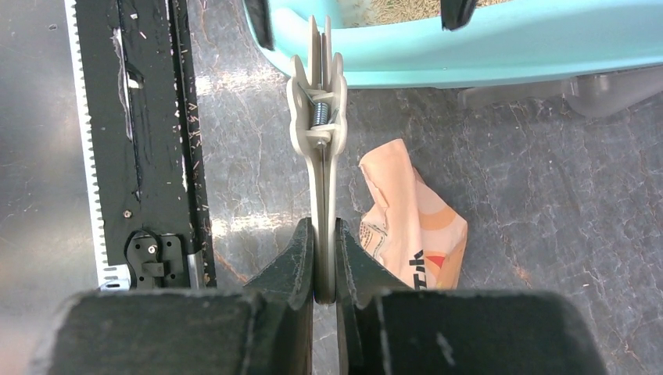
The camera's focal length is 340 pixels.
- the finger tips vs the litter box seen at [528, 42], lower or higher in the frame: lower
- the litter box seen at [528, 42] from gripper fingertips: 23.8 cm
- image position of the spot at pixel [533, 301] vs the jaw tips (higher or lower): lower
